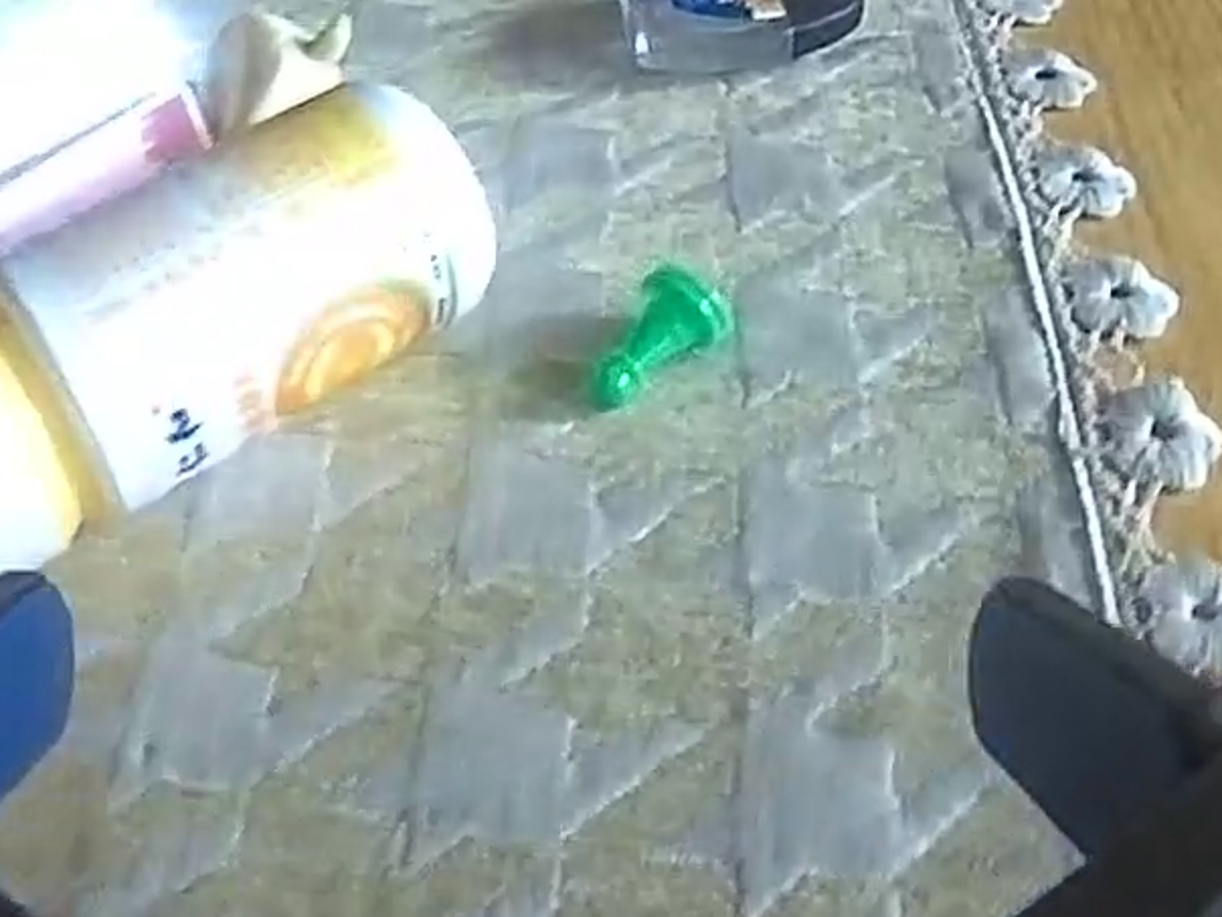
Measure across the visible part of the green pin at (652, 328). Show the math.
Actual size ≈ 2.4 cm
Edge pixels: (595, 367), (715, 288)
Size in pixels = sqrt((715 - 595)^2 + (367 - 288)^2) = 144 px
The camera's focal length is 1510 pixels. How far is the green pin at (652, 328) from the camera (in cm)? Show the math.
Depth = focal length * actual size / size in pixels = 1510 * 2.4 / 144 = 25.2 cm
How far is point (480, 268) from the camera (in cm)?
24.3
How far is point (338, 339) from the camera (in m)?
0.23
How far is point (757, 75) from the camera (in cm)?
31.7
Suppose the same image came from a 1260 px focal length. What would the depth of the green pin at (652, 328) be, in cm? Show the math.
Depth = focal length * actual size / size in pixels = 1260 * 2.4 / 144 = 21.0 cm
